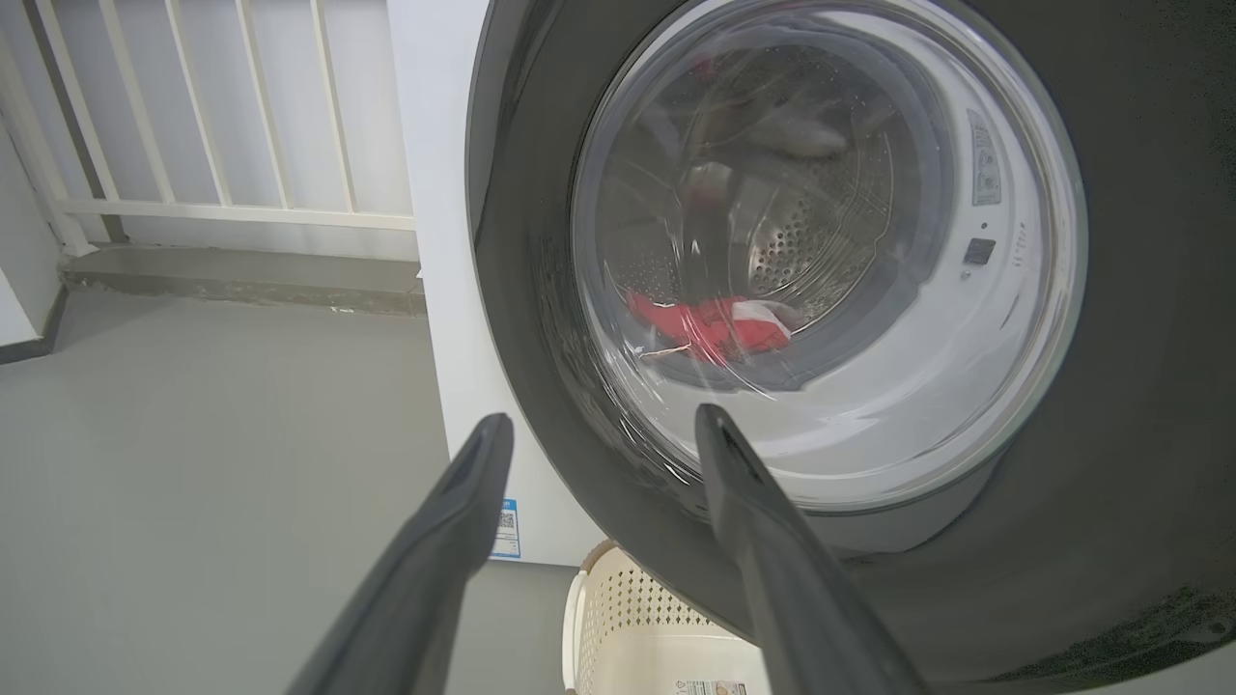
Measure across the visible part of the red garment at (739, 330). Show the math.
True span ≈ 13.4 cm
Opposite edges: (655, 327), (789, 332)
Apparent span = √((789 − 655)² + (332 − 327)²) = 134 px
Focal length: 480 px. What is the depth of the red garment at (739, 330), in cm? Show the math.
Distance = focal length × true span ÷ apparent span = 480 × 13.4 ÷ 134 = 48.0 cm
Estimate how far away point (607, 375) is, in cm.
43.0
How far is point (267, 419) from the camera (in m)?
0.755
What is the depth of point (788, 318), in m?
0.474
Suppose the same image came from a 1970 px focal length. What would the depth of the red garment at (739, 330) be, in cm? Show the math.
Distance = focal length × true span ÷ apparent span = 1970 × 13.4 ÷ 134 = 197.0 cm
